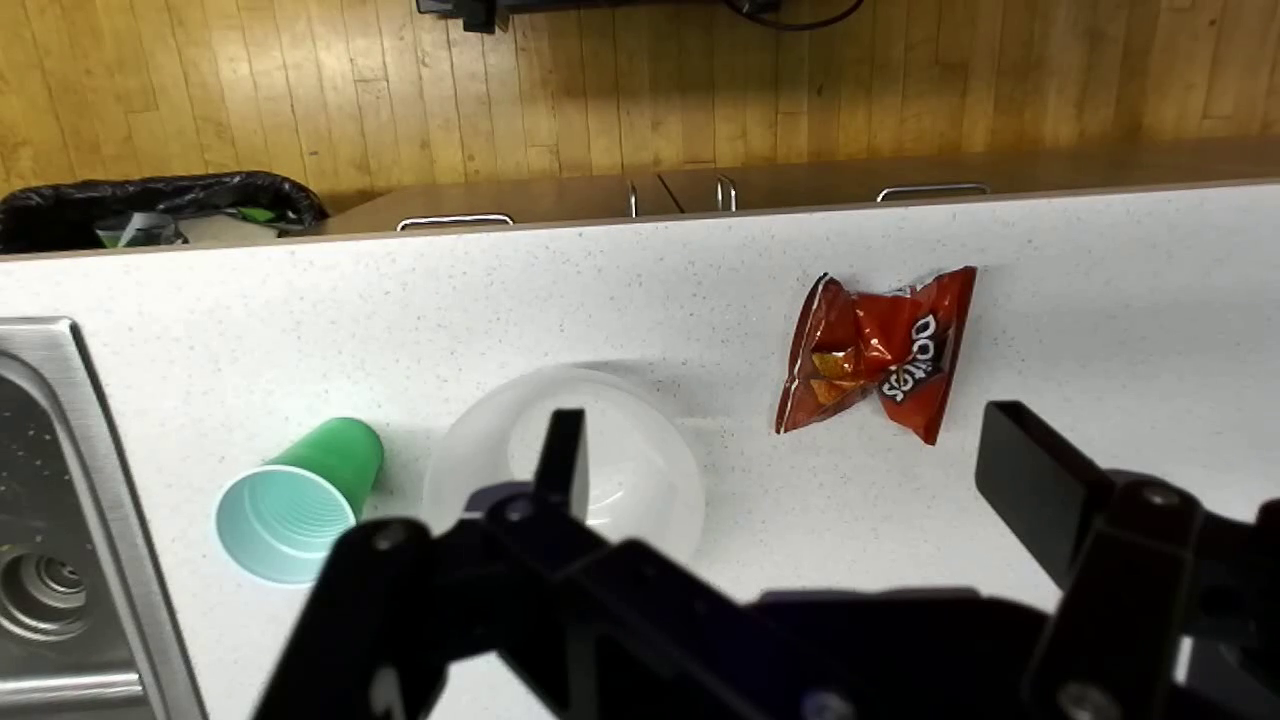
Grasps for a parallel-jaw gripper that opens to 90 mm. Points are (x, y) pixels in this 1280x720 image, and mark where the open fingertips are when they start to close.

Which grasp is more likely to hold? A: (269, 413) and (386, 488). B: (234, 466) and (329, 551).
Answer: B

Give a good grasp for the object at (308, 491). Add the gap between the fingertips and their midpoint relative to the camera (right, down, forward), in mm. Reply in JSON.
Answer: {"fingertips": [[233, 465], [340, 532]], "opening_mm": 87, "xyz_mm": [-257, 99, 530]}

